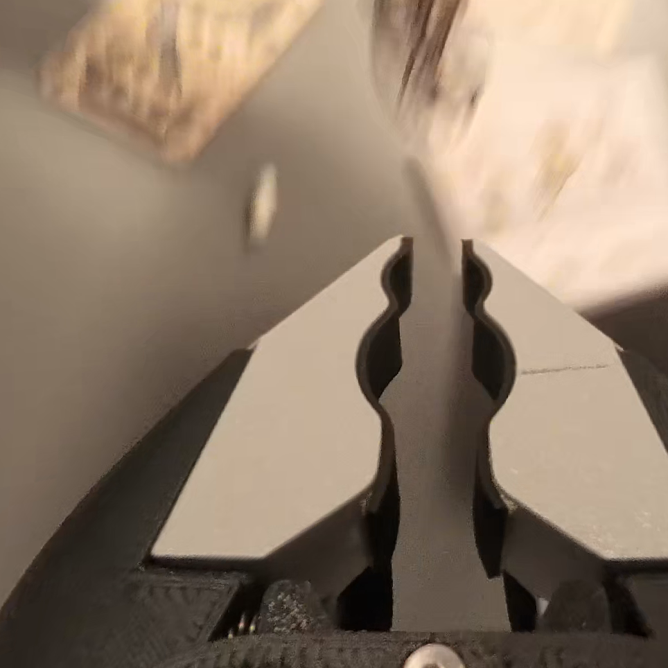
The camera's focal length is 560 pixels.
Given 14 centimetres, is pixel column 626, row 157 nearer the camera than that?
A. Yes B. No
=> B
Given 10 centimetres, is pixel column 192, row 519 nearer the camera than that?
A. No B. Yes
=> B
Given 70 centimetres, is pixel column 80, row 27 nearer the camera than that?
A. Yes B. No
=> A
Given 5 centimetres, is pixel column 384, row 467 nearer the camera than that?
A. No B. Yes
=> A
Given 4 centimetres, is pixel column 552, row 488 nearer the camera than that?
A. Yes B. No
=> B
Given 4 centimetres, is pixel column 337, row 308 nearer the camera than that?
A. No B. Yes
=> A
